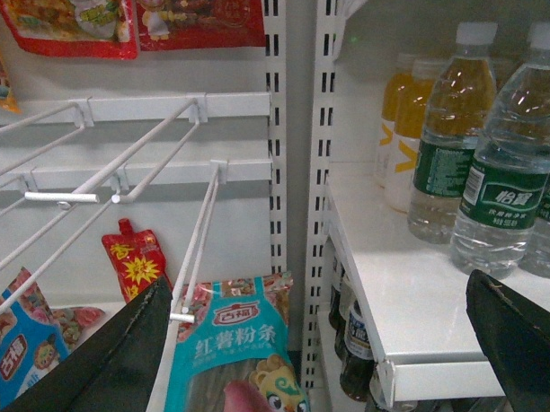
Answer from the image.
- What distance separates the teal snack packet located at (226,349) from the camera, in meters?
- 0.536 meters
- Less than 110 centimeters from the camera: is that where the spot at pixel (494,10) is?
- yes
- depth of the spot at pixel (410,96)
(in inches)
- 16.4 inches
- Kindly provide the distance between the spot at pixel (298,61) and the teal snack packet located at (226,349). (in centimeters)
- 43.4 centimeters
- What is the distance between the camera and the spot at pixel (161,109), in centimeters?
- 48.6 centimeters
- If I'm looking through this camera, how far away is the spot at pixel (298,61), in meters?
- 0.519 meters
